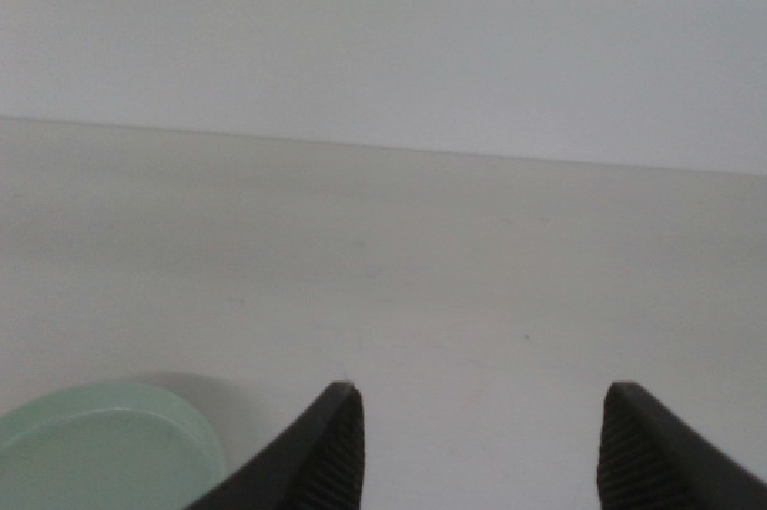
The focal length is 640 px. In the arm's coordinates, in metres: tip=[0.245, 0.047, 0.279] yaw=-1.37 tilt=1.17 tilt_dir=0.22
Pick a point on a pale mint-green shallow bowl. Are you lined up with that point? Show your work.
Pale mint-green shallow bowl: pixel (106, 446)
Spot straight below the gripper: below the picture
Error right in the picture ≈ -0.246 m
Error up in the picture ≈ 0.157 m
Picture right, in the arm's axes = (cos(yaw), sin(yaw)) = (cos(-1.37), sin(-1.37)) = (0.199, -0.980)
Picture up, in the arm's axes = (-sin(yaw), cos(yaw)) = (0.980, 0.199)
Move = error right * picture right + error up * picture up = -0.246 * (0.199, -0.980) + 0.157 * (0.980, 0.199) = (0.105, 0.272) m
Goal = tip + move = (0.245, 0.047) + (0.105, 0.272) = (0.350, 0.319) m
Length of the move = sqrt(0.105^2 + 0.272^2) = 0.292 m
Lined up (within 0.02 m)? 0.292 >= 0.02, so no
